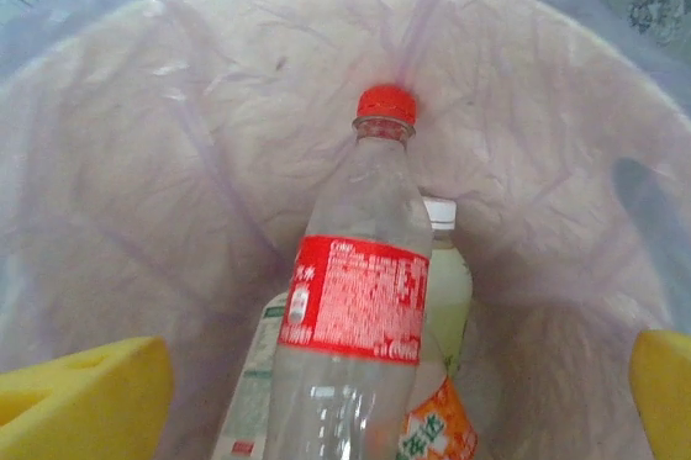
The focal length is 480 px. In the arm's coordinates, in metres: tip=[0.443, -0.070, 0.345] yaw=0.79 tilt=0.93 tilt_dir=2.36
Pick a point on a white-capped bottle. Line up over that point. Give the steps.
White-capped bottle: pixel (448, 301)
Where the gripper would land: (400, 394)
Offset right in the image ~ 0.031 m
Offset up in the image ~ 0.059 m
Image right, in the arm's axes = (cos(yaw), sin(yaw)) = (cos(0.79), sin(0.79)) = (0.704, 0.710)
Image up, in the arm's axes = (-sin(yaw), cos(yaw)) = (-0.710, 0.704)
Move = offset right * image right + offset up * image up = 0.031 * (0.704, 0.710) + 0.059 * (-0.710, 0.704) = (-0.020, 0.064) m
Target = tip + move = (0.443, -0.070) + (-0.020, 0.064) = (0.423, -0.006) m
Distance to move = sqrt((-0.020)**2 + 0.064**2) = 0.067 m
Lined up before the move (within 0.02 m)? 0.067 >= 0.02, so no
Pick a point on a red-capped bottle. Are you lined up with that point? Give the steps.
Red-capped bottle: pixel (347, 357)
Where the gripper would land: (400, 394)
Offset right in the image ~ -0.020 m
Offset up in the image ~ 0.013 m
Image right, in the arm's axes = (cos(yaw), sin(yaw)) = (cos(0.79), sin(0.79)) = (0.704, 0.710)
Image up, in the arm's axes = (-sin(yaw), cos(yaw)) = (-0.710, 0.704)
Move = offset right * image right + offset up * image up = -0.020 * (0.704, 0.710) + 0.013 * (-0.710, 0.704) = (-0.023, -0.005) m
Target = tip + move = (0.443, -0.070) + (-0.023, -0.005) = (0.420, -0.075) m
Distance to move = sqrt((-0.023)**2 + (-0.005)**2) = 0.024 m
Lined up (within 0.02 m)? 0.024 >= 0.02, so no
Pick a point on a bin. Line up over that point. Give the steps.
Bin: pixel (182, 85)
Where the gripper would land: (400, 394)
Offset right in the image ~ -0.097 m
Offset up in the image ~ 0.128 m
Image right, in the arm's axes = (cos(yaw), sin(yaw)) = (cos(0.79), sin(0.79)) = (0.704, 0.710)
Image up, in the arm's axes = (-sin(yaw), cos(yaw)) = (-0.710, 0.704)
Move = offset right * image right + offset up * image up = -0.097 * (0.704, 0.710) + 0.128 * (-0.710, 0.704) = (-0.159, 0.021) m
Target = tip + move = (0.443, -0.070) + (-0.159, 0.021) = (0.284, -0.049) m
Distance to move = sqrt((-0.159)**2 + 0.021**2) = 0.160 m
Lined up before the move (within 0.02 m)? 0.160 >= 0.02, so no
